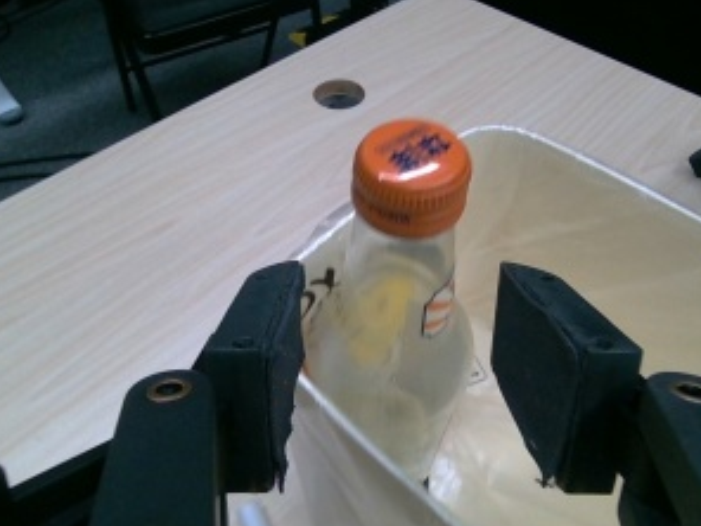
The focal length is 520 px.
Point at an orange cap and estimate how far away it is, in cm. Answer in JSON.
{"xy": [410, 157], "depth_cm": 11.8}
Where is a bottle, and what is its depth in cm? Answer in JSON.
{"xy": [387, 330], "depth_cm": 15.0}
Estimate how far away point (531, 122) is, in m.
0.467
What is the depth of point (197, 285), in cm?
35.6
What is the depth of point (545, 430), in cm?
8.4
